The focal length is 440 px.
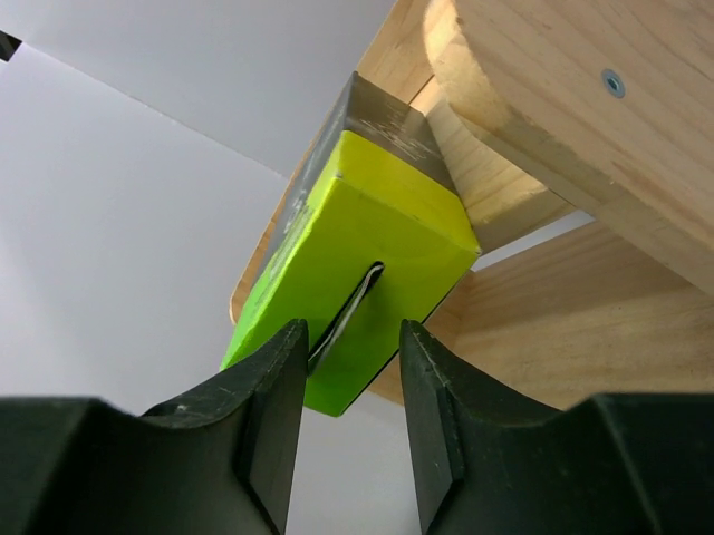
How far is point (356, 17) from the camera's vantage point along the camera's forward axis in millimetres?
452

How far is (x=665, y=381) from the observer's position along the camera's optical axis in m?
0.285

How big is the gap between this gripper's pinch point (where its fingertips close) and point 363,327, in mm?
13

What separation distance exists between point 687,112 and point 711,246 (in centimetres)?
5.0

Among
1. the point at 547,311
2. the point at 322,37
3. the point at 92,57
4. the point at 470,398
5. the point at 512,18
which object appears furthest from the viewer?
the point at 92,57

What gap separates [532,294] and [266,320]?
1.182 feet

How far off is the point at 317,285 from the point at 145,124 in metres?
0.714

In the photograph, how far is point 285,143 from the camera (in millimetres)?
708

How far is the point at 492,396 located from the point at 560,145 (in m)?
0.071

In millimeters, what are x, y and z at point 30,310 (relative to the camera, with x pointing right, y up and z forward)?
(-467, -64, 626)

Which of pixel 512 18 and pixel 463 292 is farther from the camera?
pixel 463 292

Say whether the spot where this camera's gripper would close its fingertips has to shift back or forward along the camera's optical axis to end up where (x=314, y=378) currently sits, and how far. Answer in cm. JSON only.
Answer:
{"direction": "forward", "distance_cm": 2.4}

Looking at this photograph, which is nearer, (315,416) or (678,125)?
(678,125)

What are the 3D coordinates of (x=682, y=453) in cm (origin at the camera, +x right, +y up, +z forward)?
(2.3, -1.3, 3.0)

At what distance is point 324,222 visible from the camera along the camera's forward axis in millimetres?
136

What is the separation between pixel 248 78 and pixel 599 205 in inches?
22.63

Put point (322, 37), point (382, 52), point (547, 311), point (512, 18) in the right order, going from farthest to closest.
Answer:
point (322, 37) → point (547, 311) → point (382, 52) → point (512, 18)

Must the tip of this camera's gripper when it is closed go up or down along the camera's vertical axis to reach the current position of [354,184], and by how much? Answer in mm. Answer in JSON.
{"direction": "up", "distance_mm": 43}

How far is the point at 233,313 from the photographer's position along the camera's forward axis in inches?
17.46

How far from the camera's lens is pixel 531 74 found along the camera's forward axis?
117mm

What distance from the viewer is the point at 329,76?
54.6cm

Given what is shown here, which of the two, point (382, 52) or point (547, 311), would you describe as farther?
point (547, 311)

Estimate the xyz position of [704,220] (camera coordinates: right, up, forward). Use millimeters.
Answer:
(104, 14, 129)

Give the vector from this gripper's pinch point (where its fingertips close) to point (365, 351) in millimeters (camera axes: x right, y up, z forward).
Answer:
(7, -14, 17)

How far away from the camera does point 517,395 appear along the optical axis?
0.081 m

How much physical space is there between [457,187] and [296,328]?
9.6 centimetres

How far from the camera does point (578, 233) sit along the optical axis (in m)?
0.427
